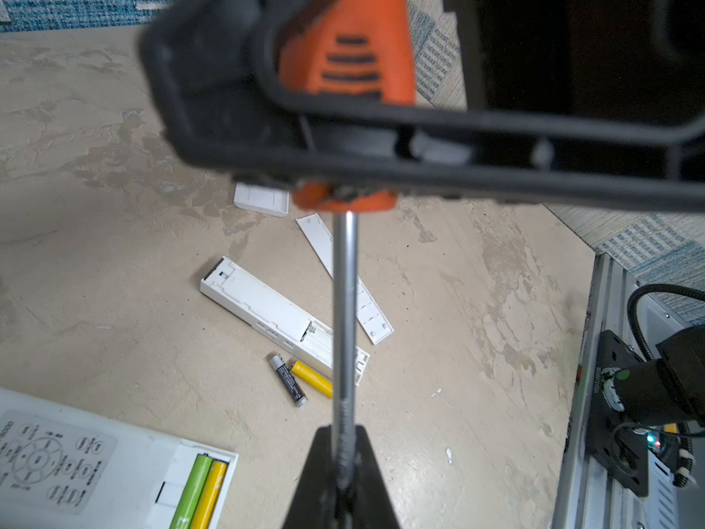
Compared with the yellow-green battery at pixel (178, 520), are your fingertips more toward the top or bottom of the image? top
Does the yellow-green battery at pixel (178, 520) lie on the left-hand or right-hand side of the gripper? left
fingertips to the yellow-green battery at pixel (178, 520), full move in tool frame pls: left 9.3 centimeters, down 11.8 centimeters, forward 3.9 centimeters
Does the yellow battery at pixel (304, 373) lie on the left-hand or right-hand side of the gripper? left
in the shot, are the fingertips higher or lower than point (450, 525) higher
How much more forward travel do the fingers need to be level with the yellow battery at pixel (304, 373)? ~13.0 centimeters
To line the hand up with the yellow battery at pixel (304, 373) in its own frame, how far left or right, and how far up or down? left 2.7 centimeters, down 9.9 centimeters
